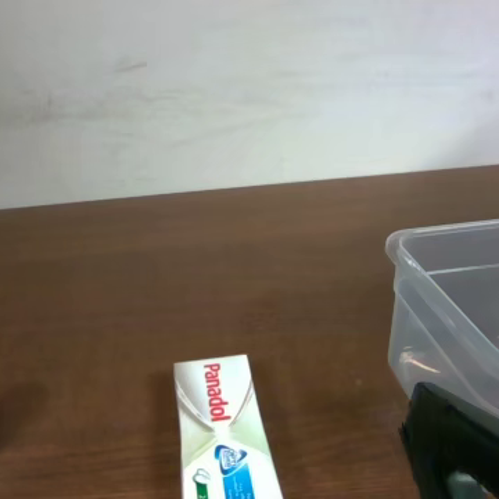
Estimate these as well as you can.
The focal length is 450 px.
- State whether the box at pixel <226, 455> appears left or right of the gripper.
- Right
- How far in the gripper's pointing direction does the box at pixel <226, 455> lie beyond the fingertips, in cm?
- 9.6 cm
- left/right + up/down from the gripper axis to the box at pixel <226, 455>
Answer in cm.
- Right 1.9 cm and down 13.1 cm
